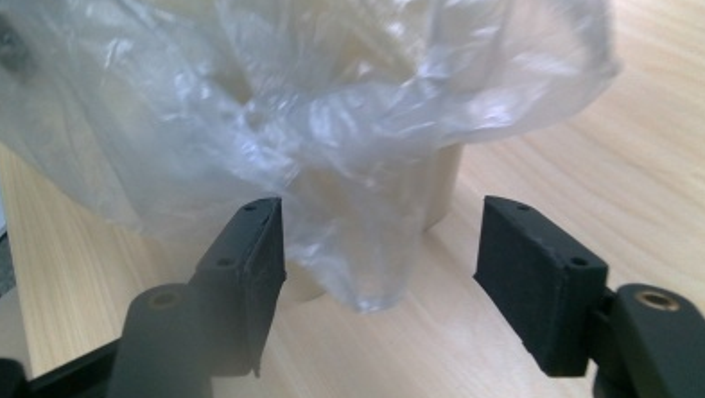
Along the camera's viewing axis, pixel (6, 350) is 0.319 metres out.
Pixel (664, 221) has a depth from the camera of 0.243 metres.
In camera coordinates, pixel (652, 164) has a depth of 0.264 metres.
